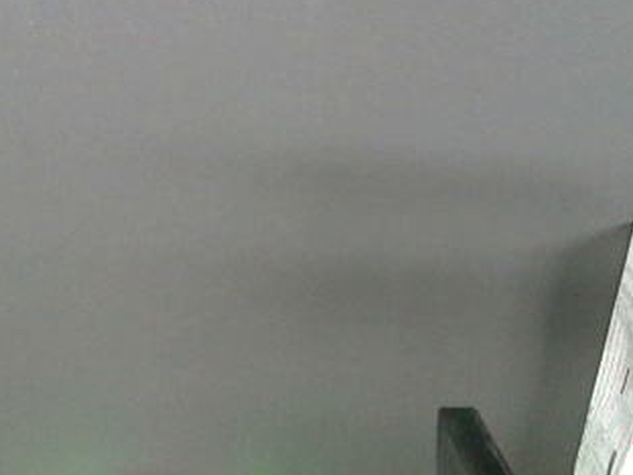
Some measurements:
**How far apart, point to point, are pixel 518,163 and pixel 169,102? I need it in mm. Answer in JSON.**
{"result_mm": 265}

**Guess how far pixel 189,390 is from the lens. I need it in mm. Answer in JSON.**
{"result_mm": 658}

**What's the depth to pixel 49,449? I need it in mm. Answer in JSON.**
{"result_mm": 672}

**Depth of pixel 169,102 from the viewer? I need it in mm. Answer in JSON.**
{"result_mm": 568}

**What's the range from the camera to pixel 72,33? I need it in mm. Answer in JSON.**
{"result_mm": 541}

**What depth would a depth sensor at the camera report for pixel 595,299? I need it in mm. Answer in JSON.**
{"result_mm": 646}

**If you stretched a string from pixel 72,33 straight to pixel 49,449, how long would it be? I need it in mm. Answer in JSON.**
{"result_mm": 354}

